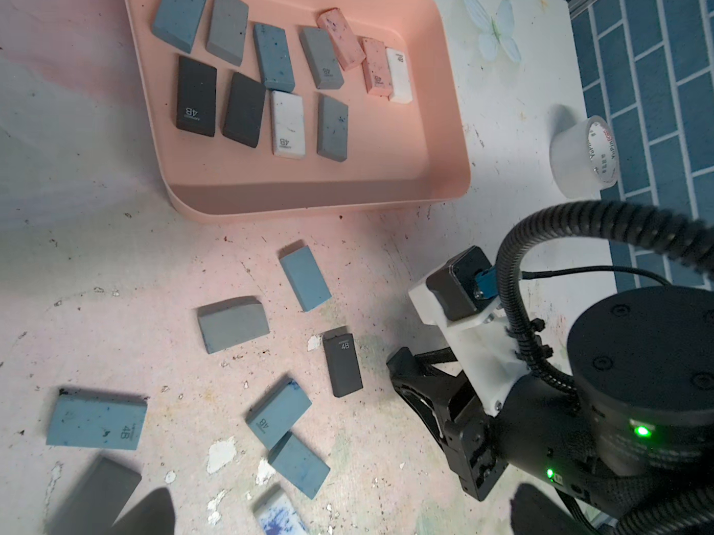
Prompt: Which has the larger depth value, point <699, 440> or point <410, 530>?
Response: Point <410, 530>.

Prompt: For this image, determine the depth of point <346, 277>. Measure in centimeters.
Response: 30.1 cm.

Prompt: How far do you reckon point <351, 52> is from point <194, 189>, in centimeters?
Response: 19.1 cm.

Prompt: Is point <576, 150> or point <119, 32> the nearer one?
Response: Point <119, 32>.

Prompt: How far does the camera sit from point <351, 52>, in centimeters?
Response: 32.7 cm.

